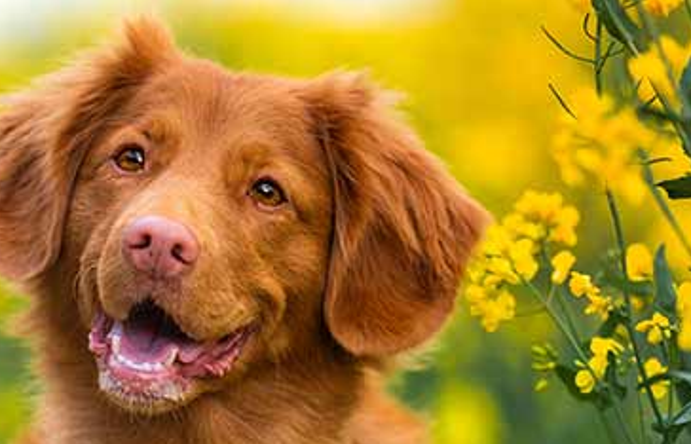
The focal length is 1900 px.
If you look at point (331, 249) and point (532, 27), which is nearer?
point (331, 249)

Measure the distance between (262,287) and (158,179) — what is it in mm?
287

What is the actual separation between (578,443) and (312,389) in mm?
2075

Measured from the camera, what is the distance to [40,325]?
381cm

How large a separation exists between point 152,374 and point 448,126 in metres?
3.95

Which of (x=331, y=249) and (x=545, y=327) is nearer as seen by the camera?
(x=331, y=249)

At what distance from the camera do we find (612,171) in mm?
2210

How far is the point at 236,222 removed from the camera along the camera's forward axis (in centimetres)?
349

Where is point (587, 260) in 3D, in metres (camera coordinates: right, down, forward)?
(0.81, 0.13, 6.45)

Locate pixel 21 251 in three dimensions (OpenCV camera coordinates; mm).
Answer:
(-642, 58, 3753)

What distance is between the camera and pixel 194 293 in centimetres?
329

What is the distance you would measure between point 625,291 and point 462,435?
2.33 metres

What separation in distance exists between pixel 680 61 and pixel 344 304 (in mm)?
953

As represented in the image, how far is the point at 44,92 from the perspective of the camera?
401 centimetres

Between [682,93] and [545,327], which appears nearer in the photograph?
[682,93]

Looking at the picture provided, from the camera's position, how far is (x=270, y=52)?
8800 millimetres

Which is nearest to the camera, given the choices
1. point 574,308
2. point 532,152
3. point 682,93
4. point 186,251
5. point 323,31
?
point 682,93

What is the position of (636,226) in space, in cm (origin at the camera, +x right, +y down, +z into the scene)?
(97, 2, 642)

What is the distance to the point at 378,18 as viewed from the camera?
8753 mm

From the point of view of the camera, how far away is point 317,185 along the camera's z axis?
12.2 feet

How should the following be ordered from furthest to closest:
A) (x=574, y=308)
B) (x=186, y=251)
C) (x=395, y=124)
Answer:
(x=574, y=308)
(x=395, y=124)
(x=186, y=251)

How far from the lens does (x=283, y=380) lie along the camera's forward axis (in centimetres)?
367

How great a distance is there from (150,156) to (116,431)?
0.54m
